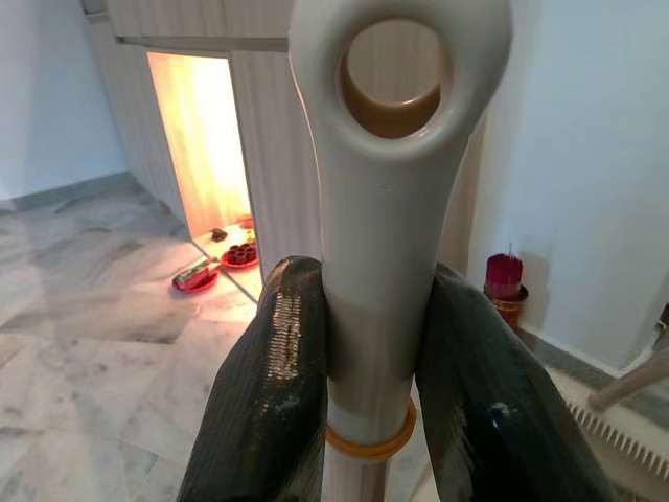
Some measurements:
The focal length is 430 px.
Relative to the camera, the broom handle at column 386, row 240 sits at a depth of 6.8 cm.
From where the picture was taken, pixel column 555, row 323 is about 100.8 cm away.
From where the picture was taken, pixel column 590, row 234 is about 87.5 cm away.
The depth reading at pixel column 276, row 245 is 107.4 cm.
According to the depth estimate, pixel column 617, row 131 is 79.2 cm from the camera.
